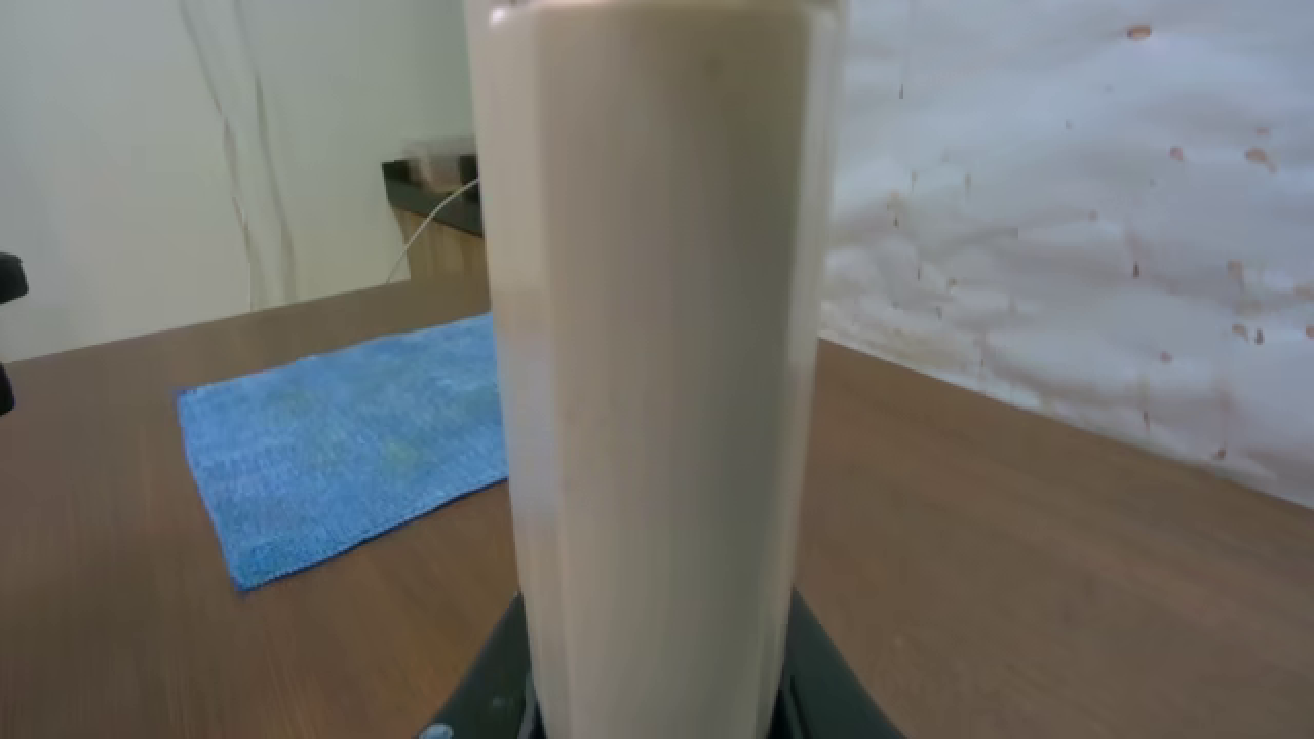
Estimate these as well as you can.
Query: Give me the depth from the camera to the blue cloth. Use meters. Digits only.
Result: 0.446
